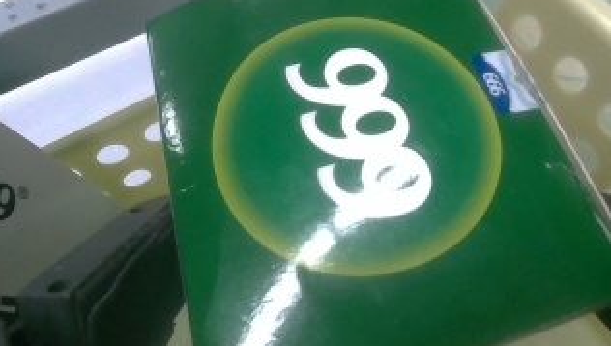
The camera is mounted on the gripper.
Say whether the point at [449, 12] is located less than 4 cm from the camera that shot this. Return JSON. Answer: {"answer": false}
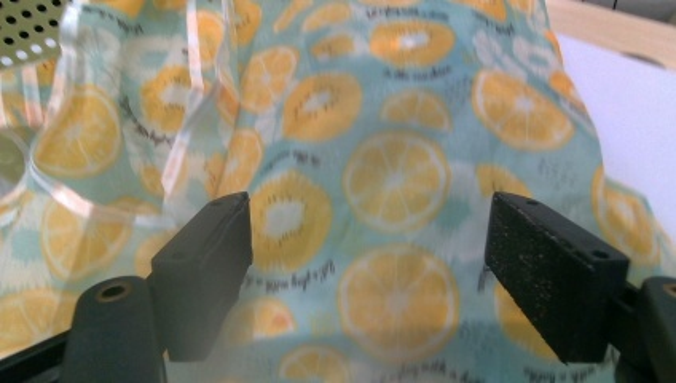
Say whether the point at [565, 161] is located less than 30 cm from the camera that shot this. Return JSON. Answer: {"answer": true}
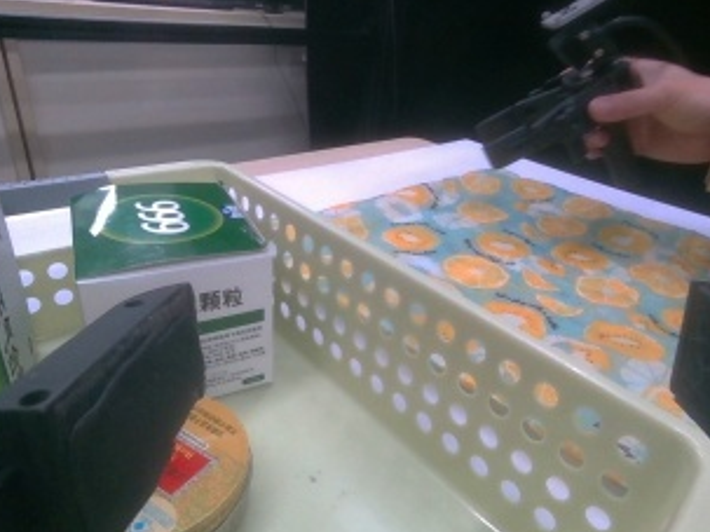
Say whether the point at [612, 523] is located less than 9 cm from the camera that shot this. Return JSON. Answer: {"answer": false}
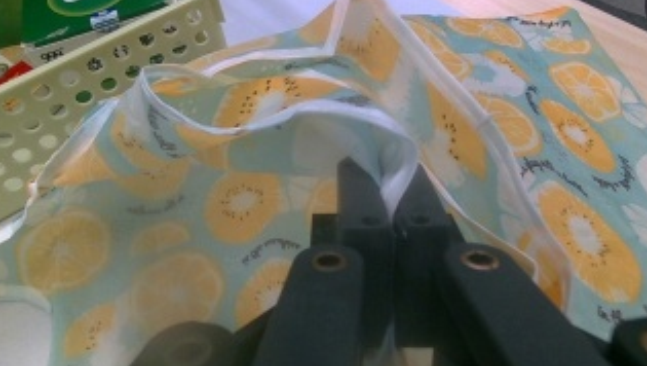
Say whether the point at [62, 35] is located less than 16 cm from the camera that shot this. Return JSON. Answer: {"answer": false}
